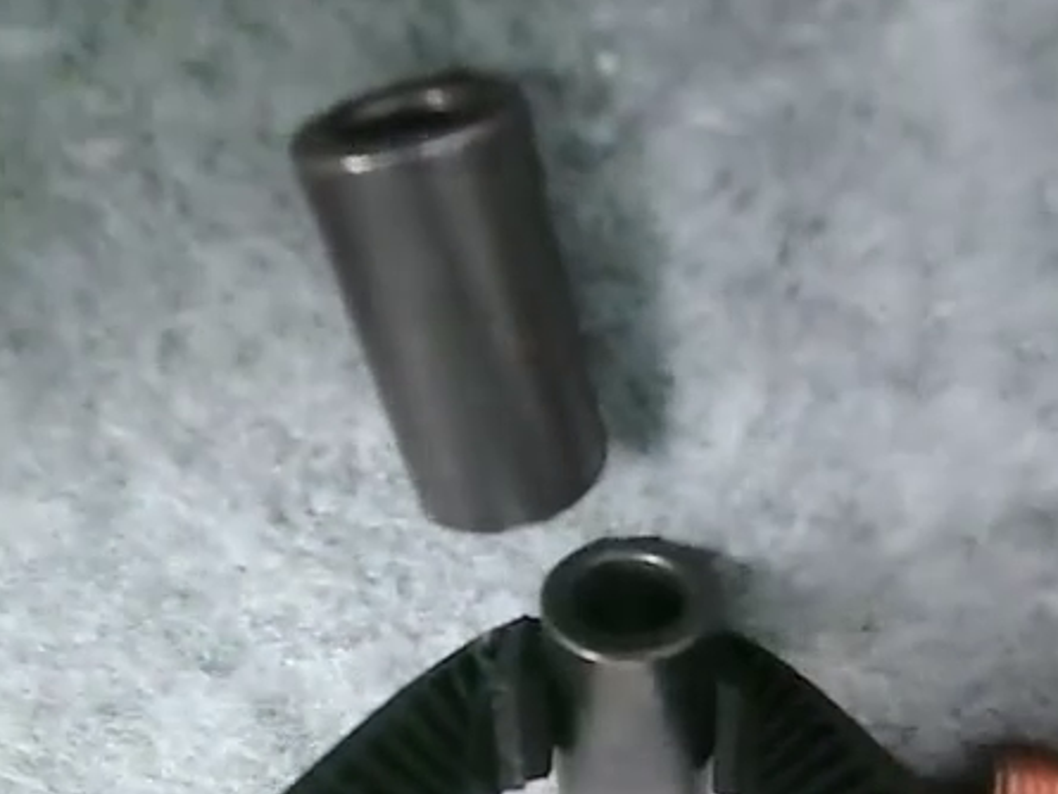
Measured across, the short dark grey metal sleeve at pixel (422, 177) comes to 1.7 cm.
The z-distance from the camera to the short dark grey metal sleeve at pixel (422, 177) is 7.4 cm.
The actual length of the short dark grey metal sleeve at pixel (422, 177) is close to 3.6 cm.
